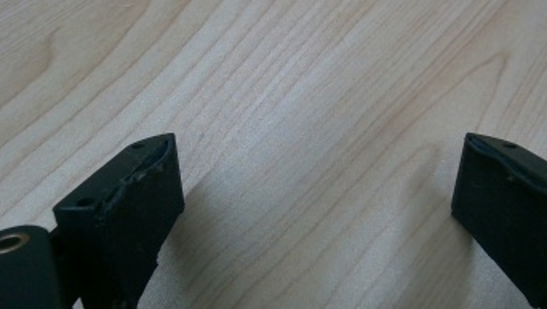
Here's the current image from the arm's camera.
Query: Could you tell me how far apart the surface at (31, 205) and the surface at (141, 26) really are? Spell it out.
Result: seventy-three millimetres
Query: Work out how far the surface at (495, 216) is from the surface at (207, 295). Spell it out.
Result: seventy-three millimetres
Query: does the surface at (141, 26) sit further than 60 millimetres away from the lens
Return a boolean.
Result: true
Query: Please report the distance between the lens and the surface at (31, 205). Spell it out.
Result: one hundred six millimetres
